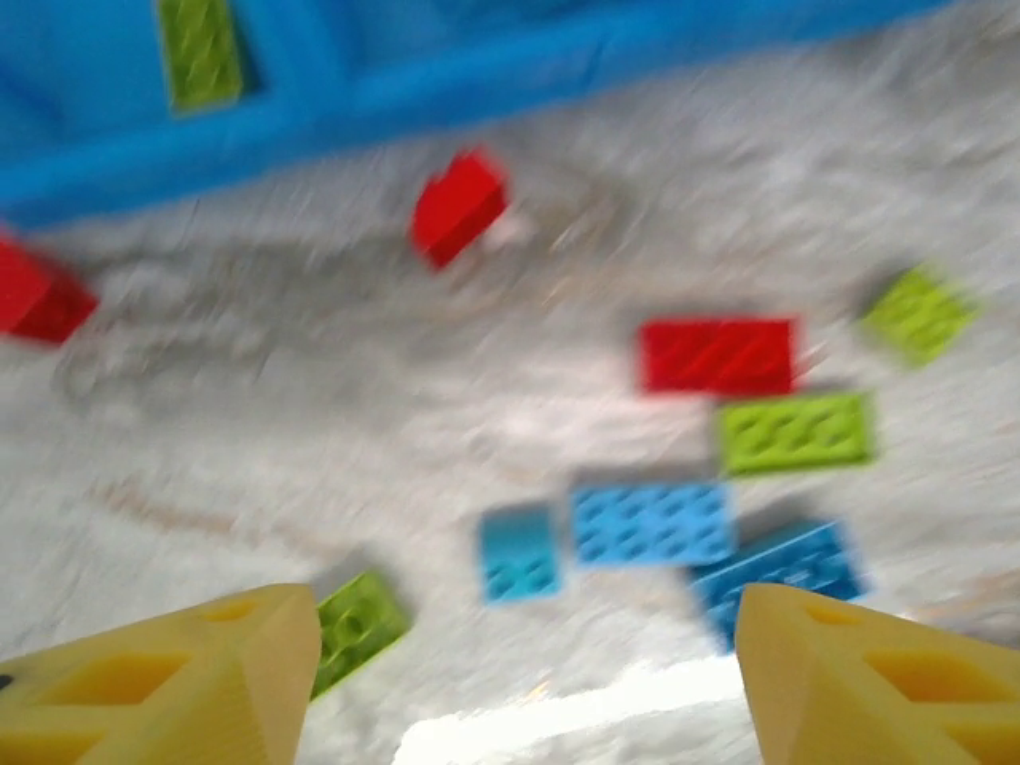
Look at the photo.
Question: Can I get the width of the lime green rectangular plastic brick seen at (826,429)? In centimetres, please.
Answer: 3.1 centimetres

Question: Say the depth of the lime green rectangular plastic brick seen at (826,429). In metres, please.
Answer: 0.263 metres

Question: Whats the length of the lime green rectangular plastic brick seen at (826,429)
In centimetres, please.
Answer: 6.3 centimetres

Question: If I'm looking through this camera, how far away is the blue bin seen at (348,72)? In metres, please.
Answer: 0.239 metres

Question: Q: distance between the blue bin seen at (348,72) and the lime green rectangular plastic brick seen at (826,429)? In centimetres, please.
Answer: 24.1 centimetres

